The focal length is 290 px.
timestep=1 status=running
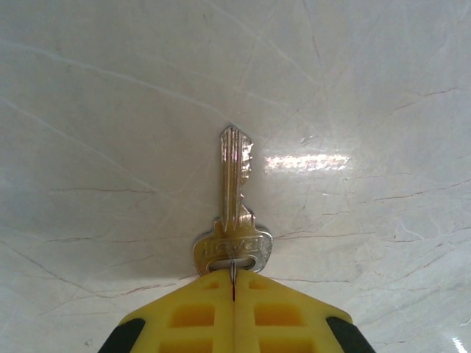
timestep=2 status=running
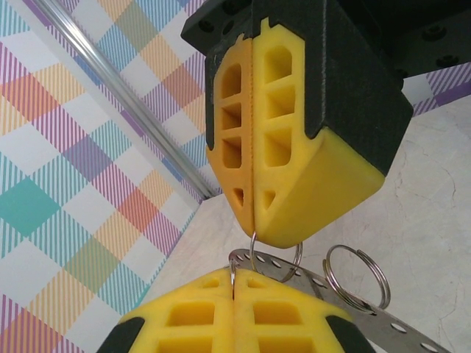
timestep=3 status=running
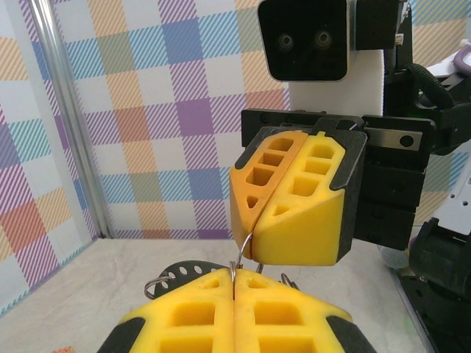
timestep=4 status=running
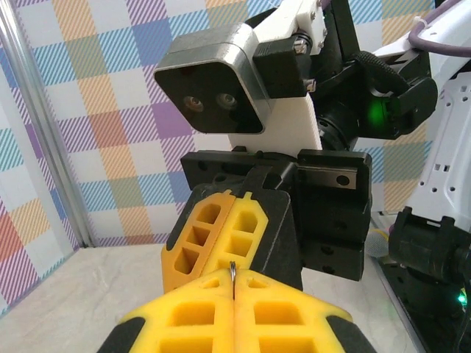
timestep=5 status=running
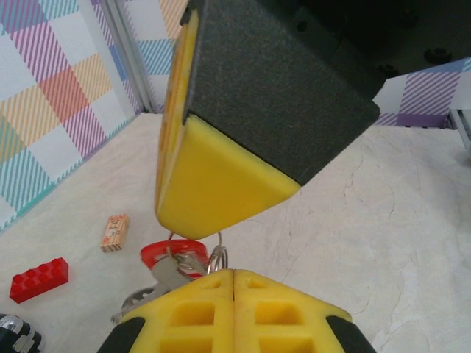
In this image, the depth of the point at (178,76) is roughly nine centimetres.
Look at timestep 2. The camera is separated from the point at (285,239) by nine centimetres.
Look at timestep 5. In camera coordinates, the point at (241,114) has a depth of seven centimetres.
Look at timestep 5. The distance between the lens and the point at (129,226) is forty-five centimetres.
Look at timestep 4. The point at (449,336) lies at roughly thirty-six centimetres from the camera.
